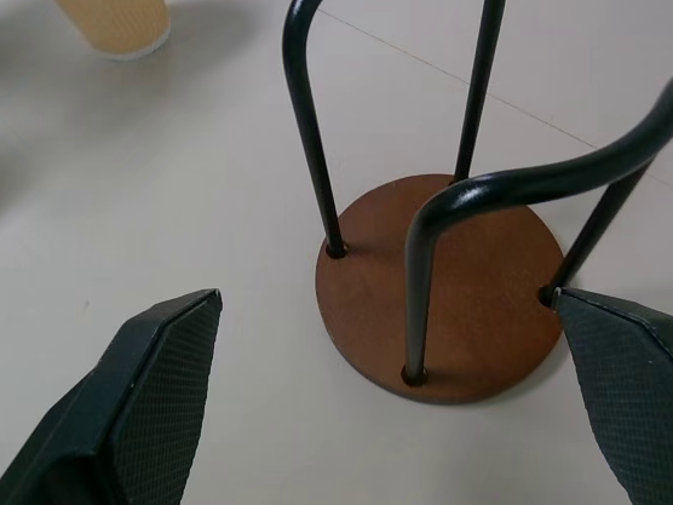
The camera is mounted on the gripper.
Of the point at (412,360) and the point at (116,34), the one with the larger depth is the point at (116,34).
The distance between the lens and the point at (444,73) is twenty-seven centimetres.
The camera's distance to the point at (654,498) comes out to seven centimetres.
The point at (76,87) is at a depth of thirty centimetres.
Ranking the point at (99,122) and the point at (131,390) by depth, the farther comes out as the point at (99,122).
